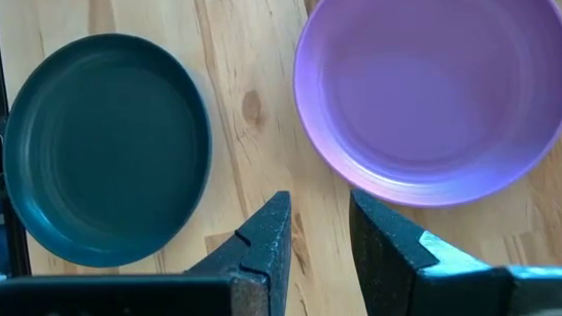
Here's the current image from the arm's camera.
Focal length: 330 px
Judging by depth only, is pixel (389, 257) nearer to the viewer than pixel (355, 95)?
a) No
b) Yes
b)

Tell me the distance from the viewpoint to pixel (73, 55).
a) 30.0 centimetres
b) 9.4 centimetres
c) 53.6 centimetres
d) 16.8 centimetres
a)

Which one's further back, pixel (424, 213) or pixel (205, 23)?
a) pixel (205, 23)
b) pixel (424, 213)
a)

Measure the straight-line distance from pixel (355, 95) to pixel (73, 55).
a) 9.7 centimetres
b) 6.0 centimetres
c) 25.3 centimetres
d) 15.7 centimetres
c)

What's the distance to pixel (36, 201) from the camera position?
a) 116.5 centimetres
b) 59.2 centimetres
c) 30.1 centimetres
c)

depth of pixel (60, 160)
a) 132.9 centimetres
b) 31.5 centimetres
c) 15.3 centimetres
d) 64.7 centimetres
b)

